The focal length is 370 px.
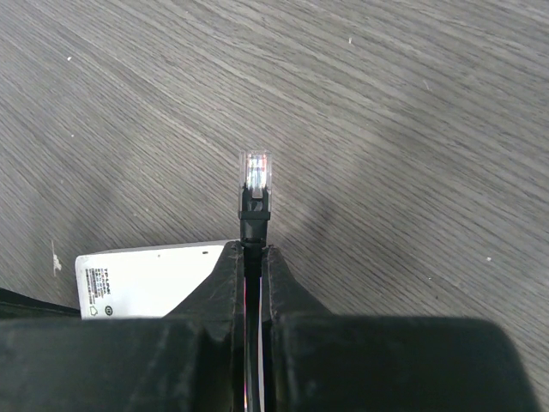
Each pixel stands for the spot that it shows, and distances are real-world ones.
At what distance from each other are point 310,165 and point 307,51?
0.154 feet

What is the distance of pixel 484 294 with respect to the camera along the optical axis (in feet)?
0.44

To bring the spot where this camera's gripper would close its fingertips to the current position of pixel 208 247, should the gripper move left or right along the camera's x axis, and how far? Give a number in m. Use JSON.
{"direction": "left", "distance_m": 0.021}

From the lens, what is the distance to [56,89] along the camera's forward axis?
0.22 metres

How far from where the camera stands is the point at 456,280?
136 millimetres

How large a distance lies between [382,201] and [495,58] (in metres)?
0.06

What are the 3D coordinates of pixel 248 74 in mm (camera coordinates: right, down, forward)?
(-12, -59, 167)

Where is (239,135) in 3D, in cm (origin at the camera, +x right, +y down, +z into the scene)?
(-1.6, -3.3, 17.1)

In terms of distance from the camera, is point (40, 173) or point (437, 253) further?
point (40, 173)

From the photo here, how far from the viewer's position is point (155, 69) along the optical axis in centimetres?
19.0

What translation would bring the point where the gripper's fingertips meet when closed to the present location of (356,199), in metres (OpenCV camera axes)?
(0.040, -0.022, 0.001)

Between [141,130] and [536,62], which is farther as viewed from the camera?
[141,130]

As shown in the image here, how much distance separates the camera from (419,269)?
142mm

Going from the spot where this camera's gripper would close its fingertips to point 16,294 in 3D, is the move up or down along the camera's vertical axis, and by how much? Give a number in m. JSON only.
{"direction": "down", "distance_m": 0.027}

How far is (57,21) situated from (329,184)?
0.20m

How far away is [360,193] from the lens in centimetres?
14.9

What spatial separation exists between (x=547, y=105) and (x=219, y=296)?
12.0 cm

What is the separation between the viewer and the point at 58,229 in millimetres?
231

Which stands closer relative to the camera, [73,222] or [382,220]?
[382,220]

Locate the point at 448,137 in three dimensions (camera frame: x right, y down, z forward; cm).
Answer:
(6.2, -2.5, 13.5)

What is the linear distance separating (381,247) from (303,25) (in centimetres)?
9.7

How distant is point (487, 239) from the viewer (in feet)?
0.43

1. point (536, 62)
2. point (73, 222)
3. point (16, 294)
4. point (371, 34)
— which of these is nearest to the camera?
point (536, 62)

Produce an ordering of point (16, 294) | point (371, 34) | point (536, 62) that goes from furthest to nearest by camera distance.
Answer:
point (16, 294)
point (371, 34)
point (536, 62)

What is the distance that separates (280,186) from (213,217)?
0.127 ft

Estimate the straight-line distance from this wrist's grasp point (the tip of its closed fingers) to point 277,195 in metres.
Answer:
0.03

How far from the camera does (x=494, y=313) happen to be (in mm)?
132
